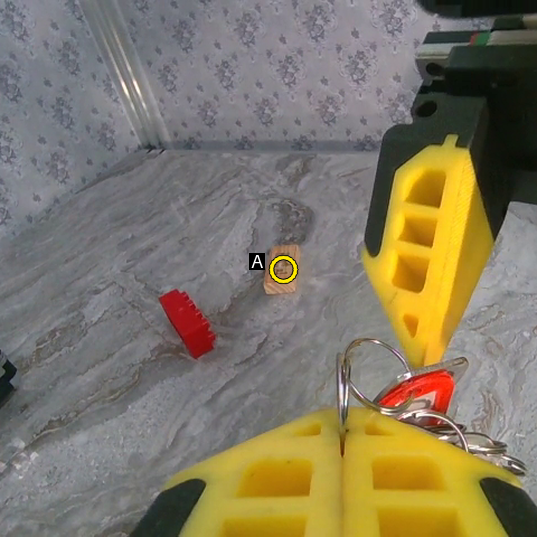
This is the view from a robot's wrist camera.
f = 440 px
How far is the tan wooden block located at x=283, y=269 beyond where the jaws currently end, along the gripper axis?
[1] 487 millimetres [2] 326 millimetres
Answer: 2
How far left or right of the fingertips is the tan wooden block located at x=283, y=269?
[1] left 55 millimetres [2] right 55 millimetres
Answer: 1
